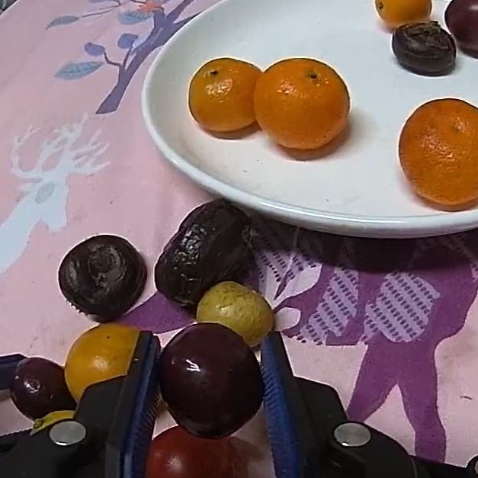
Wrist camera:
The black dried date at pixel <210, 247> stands 34 millimeters high.
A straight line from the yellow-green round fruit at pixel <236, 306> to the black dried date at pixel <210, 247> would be 23 millimeters long.
